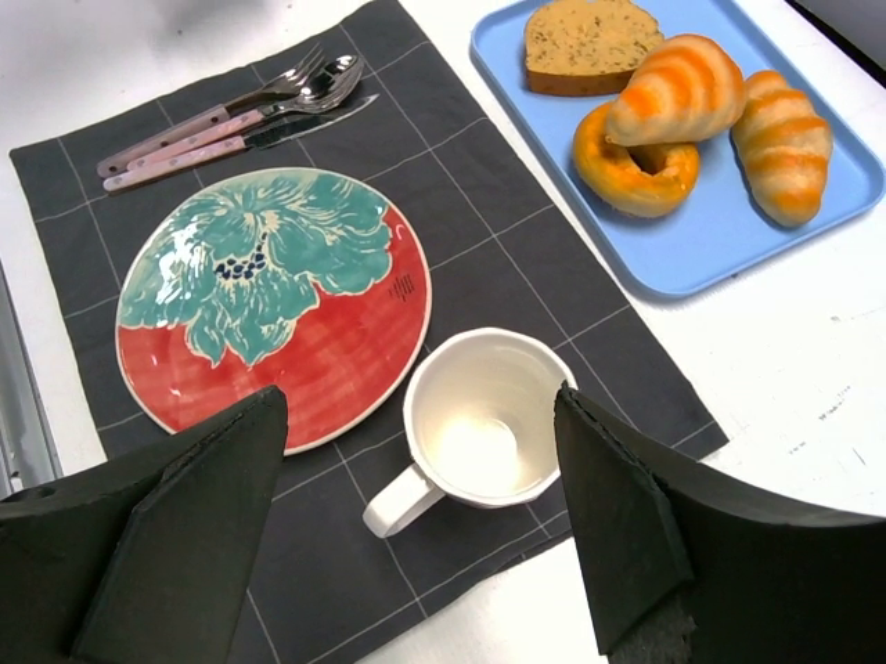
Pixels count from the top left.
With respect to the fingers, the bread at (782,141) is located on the right.
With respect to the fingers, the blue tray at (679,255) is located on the right.
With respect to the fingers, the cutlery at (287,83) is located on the left.
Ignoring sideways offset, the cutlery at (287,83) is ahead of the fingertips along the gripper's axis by 36.8 cm.
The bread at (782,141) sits 39.0 cm from the camera.
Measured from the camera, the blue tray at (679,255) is 39.7 cm away.
